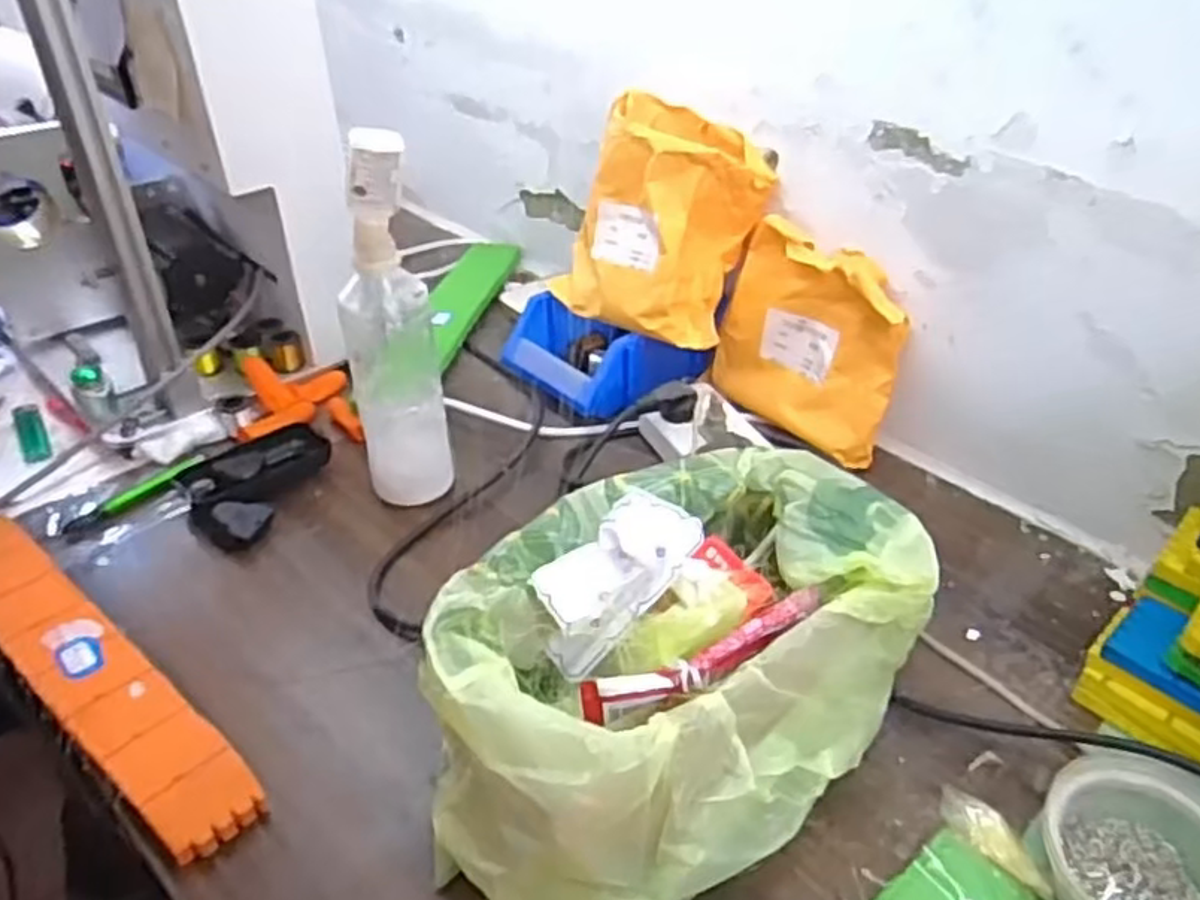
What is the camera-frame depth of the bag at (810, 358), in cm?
77.7
